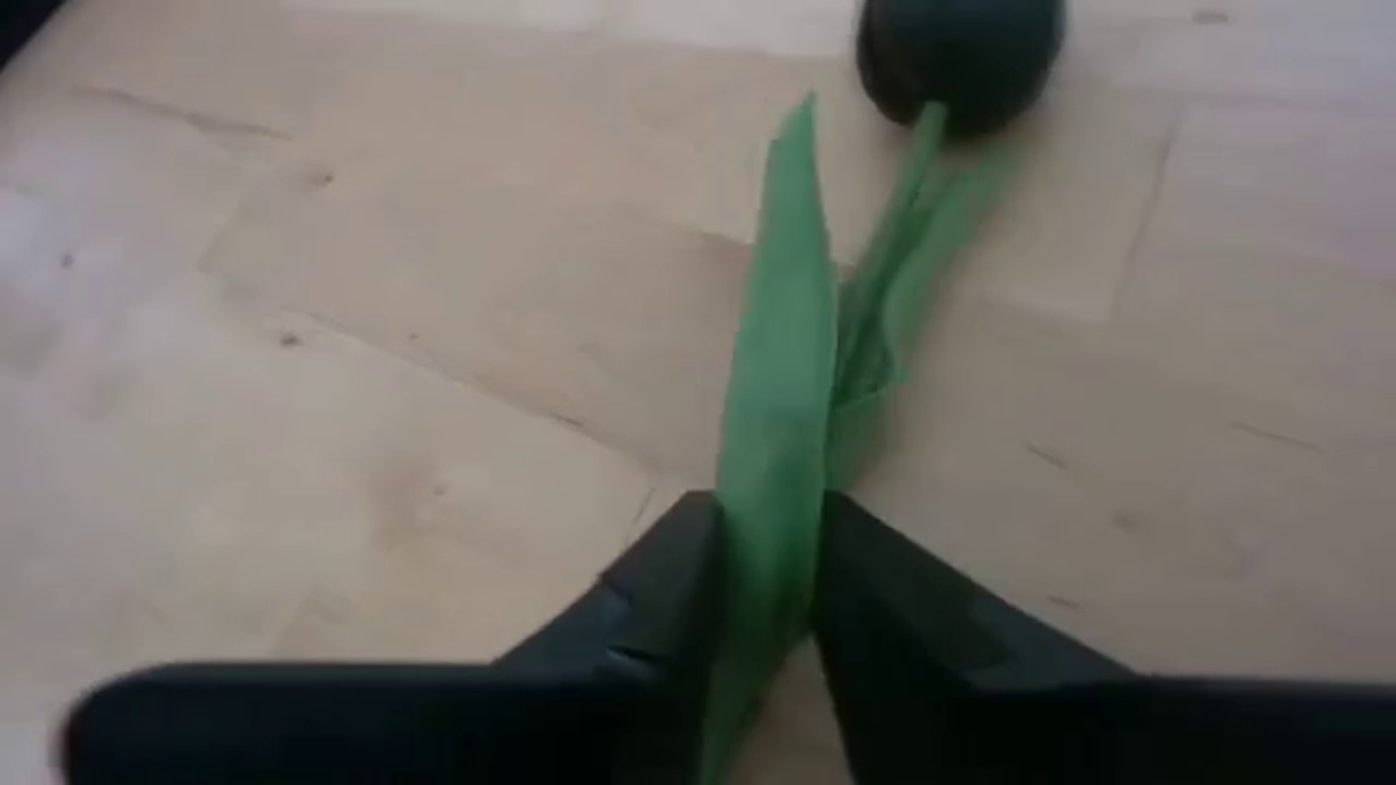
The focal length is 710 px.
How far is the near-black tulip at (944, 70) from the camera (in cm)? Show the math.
Real size ≈ 3.1 cm
Edge pixels: (858, 70), (1050, 70)
Size in pixels = 1050 − 858 = 192 px
Distance = focal length × real size / size in pixels = 710 × 3.1 / 192 = 11.5 cm
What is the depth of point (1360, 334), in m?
0.094
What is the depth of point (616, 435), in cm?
12.4
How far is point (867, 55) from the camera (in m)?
0.121
